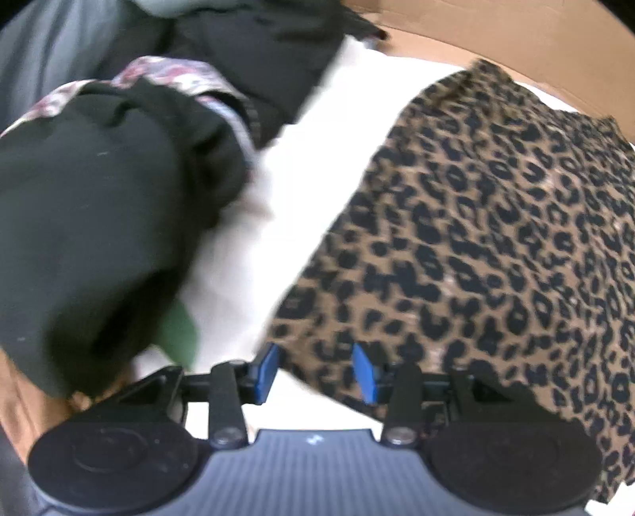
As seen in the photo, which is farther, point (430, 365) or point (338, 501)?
point (430, 365)

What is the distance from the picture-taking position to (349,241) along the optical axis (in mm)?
185

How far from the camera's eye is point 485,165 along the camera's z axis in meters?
0.20

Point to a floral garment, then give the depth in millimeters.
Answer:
(166, 75), 155 millimeters

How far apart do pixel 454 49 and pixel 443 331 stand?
355 millimetres

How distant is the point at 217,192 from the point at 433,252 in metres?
0.14

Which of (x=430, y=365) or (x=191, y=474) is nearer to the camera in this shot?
(x=191, y=474)

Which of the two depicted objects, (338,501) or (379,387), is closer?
(338,501)

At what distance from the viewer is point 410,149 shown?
20.7 cm

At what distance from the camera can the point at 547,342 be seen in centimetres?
15.8

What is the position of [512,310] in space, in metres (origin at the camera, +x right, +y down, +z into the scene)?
(0.133, 0.029, 0.167)

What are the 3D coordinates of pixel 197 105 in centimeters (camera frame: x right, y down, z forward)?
(-7.5, -10.2, 15.4)

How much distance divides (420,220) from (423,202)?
0.01m

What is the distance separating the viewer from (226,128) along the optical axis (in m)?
0.16

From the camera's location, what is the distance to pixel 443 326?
167 mm

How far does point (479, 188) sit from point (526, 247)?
0.192 feet

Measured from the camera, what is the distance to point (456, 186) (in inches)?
7.80

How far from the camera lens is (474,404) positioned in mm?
64
